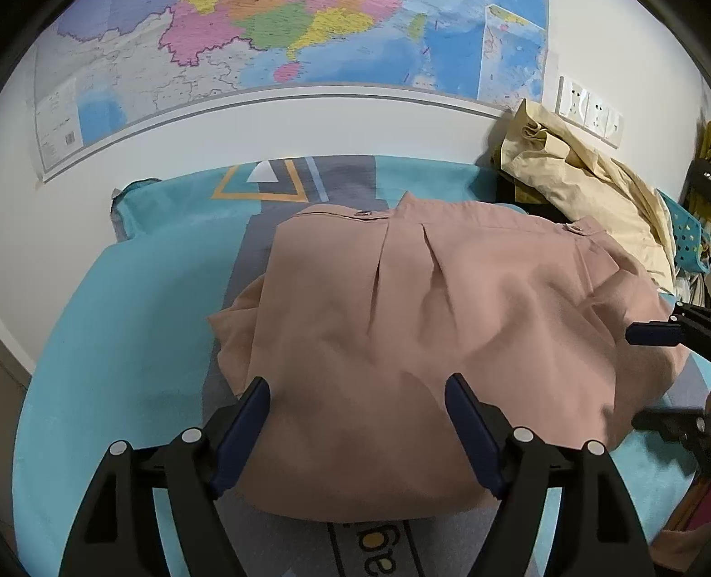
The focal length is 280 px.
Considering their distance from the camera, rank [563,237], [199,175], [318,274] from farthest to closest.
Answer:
1. [199,175]
2. [563,237]
3. [318,274]

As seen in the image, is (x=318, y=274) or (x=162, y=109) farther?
(x=162, y=109)

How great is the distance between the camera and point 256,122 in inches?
12.63

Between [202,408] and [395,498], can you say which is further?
[202,408]

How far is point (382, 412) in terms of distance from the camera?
11.5 centimetres

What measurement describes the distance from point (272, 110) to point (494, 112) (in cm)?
34.0

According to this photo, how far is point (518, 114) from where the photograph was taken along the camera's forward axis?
1.060ft

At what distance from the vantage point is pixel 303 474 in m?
0.10

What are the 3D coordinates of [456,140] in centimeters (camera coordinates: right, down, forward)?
(16.0, -23.9, 37.9)

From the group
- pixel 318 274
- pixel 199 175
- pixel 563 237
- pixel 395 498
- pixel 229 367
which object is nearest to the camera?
pixel 395 498

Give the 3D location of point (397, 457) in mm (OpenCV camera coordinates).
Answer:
(18, 71, 100)

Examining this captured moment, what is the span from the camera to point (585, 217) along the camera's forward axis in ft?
0.90

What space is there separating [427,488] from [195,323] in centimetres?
20.4

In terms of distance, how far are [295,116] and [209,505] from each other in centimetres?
40.7

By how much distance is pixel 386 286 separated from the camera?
0.17m

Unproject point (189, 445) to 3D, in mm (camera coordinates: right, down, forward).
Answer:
(-49, 45, 61)

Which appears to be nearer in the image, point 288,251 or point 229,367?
point 229,367

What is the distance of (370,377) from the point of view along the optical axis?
12.7 centimetres

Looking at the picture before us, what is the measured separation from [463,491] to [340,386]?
0.245 feet

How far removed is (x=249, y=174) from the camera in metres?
0.36

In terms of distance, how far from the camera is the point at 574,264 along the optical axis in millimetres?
208

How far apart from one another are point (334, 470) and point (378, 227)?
0.547 feet

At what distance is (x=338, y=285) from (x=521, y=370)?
0.387ft
